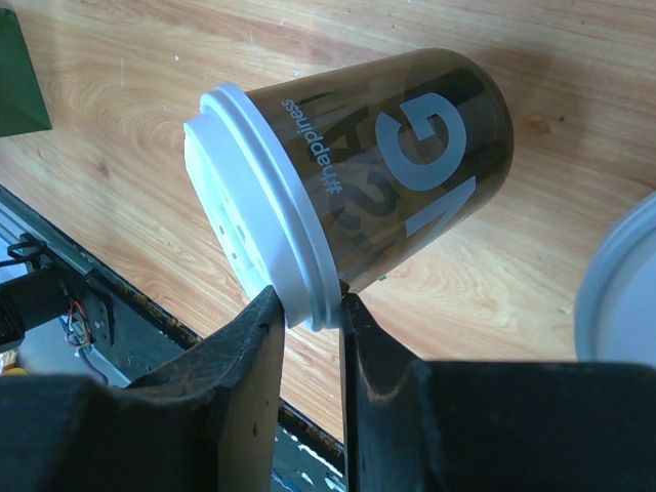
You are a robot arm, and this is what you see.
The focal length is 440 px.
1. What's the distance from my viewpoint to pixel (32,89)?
That's 422 mm.
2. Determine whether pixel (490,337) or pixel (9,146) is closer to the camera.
That would be pixel (490,337).
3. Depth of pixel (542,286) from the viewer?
Around 205 mm.
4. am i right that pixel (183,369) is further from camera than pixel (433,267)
Nope
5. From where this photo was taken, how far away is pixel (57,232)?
The depth is 538 mm.
